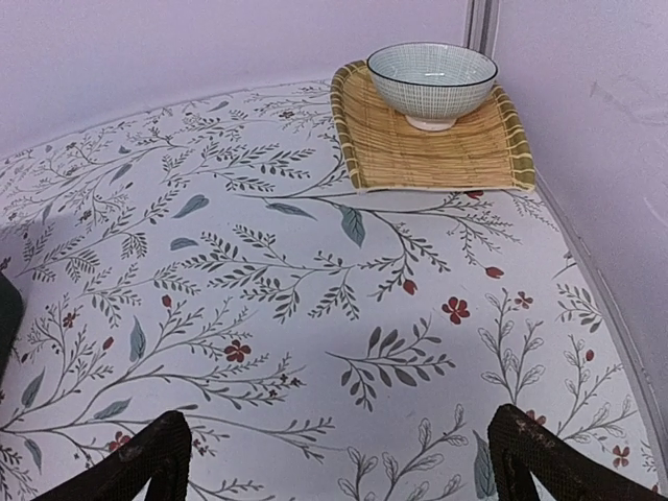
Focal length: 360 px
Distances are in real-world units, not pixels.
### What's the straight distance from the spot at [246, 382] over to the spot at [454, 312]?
approximately 122 mm

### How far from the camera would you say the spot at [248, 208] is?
approximately 260 mm

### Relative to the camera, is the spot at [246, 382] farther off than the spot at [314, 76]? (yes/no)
no

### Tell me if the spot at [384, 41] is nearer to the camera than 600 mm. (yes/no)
yes

